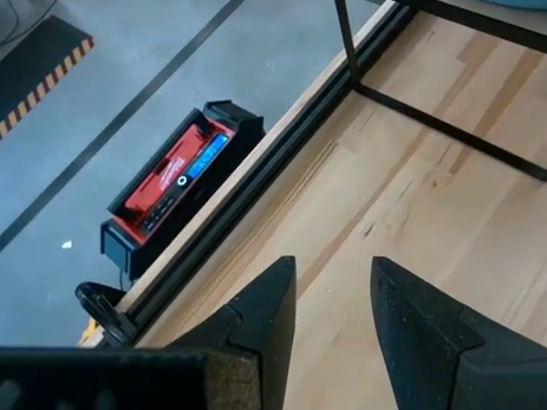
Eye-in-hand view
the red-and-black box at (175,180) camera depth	40.0 inches
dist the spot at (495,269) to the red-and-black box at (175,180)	33.5 inches
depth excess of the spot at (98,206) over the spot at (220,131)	23.3 inches
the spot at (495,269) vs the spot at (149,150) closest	The spot at (495,269)
